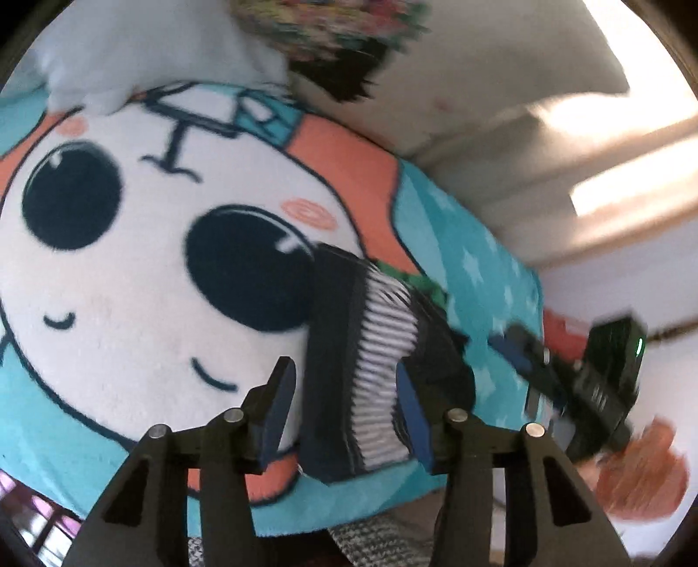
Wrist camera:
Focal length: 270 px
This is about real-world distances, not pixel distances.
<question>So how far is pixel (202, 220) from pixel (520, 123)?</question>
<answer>approx. 376 millimetres</answer>
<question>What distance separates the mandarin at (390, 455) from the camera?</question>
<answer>The camera can't see the mandarin from here.</answer>
